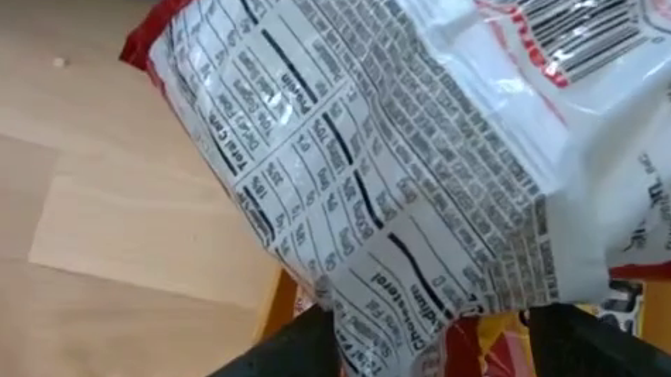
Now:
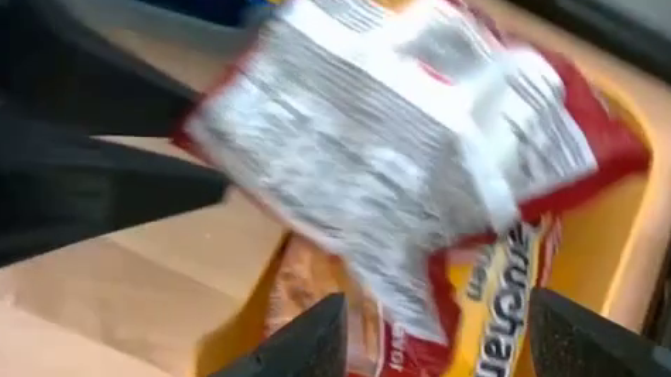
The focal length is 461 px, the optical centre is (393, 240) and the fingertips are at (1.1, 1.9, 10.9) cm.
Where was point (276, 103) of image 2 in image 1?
[266, 40]
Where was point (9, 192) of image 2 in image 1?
out of view
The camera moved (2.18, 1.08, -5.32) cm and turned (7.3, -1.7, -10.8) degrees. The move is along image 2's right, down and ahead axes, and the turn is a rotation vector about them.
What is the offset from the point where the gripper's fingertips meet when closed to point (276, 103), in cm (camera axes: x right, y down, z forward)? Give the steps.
Match in image 1: (266, 40)
Lens distortion: small
With the camera's turn undone = (266, 40) rotated by (-7.3, 1.7, 10.8) degrees = (318, 90)
Disparity in x = 318 - 276 = 42 px
Pixels from centre = 318 - 393 = -75 px
Depth = (focal length * move right - pixels from centre * move ahead) / disparity = (461 * 2.18 - (-75) * (-5.32)) / 42 = (1004.98 - 399) / 42 = 605.98 / 42 = 14.4 cm
Right of the camera = (x - centre x) * depth / focal length = (276 - 393) * 14.4 / 461 = -3.7 cm
Down from the camera = (y - centre y) * depth / focal length = (103 - 240) * 14.4 / 461 = -4.3 cm
Offset = (right, down, depth) - fingertips = (-3.7, -4.3, 14.4) - (1.1, 1.9, 10.9) = (-4.8, -6.2, 3.5) cm
Between the fingers? no
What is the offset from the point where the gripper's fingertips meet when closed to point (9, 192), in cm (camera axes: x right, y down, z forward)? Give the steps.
Match in image 1: out of view, so can't triangulate
Estimated depth ~ 11.9 cm
Right of the camera ~ -10.1 cm
Down from the camera ~ -1.2 cm
Offset = (right, down, depth) - fingertips = (-10.1, -1.2, 11.9) - (1.1, 1.9, 10.9) = (-11.2, -3.1, 1.0) cm
Between the fingers? no
